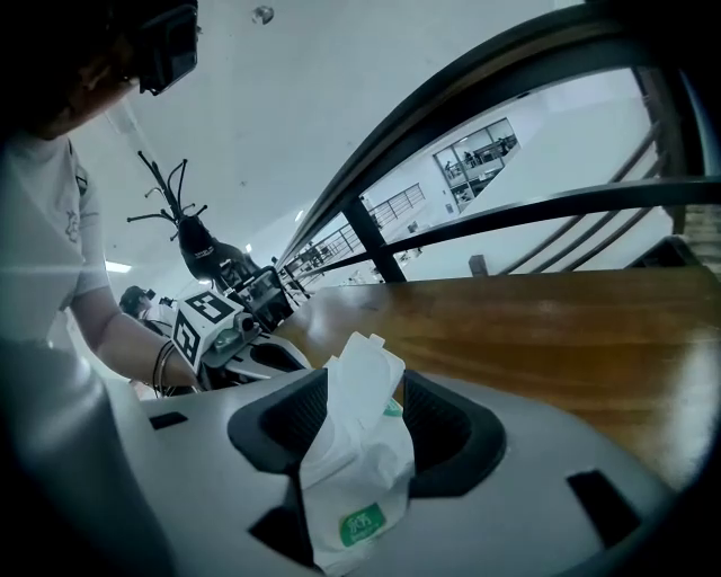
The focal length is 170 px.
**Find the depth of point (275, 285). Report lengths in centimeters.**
about 121 centimeters

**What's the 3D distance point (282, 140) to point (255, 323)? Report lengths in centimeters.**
about 427 centimeters

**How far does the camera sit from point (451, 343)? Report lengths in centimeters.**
about 17 centimeters

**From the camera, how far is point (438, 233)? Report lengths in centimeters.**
about 32 centimeters

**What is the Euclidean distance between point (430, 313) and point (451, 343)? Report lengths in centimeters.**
about 6 centimeters

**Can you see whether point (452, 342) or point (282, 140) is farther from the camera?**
point (282, 140)

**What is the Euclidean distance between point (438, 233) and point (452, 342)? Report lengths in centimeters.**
about 24 centimeters

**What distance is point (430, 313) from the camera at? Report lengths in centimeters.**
about 23 centimeters

